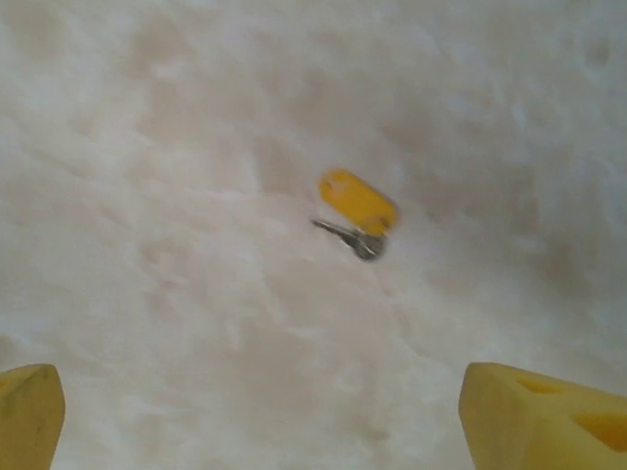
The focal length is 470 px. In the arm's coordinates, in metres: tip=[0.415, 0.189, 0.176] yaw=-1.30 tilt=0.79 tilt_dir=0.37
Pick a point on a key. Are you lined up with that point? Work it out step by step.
Key: at (366, 246)
Spot straight below the gripper: (291, 378)
Error right in the image: about 0.043 m
Error up in the image: about 0.069 m
Image right, in the arm's axes = (cos(yaw), sin(yaw)) = (cos(-1.30), sin(-1.30)) = (0.267, -0.964)
Image up, in the arm's axes = (-sin(yaw), cos(yaw)) = (0.964, 0.267)
Move = error right * image right + error up * image up = 0.043 * (0.267, -0.964) + 0.069 * (0.964, 0.267) = (0.078, -0.023) m
New position = tip + move = (0.415, 0.189) + (0.078, -0.023) = (0.493, 0.166) m
Length of the move = sqrt(0.078^2 + (-0.023)^2) = 0.081 m
Lined up (within 0.02 m)? 0.081 >= 0.02, so no
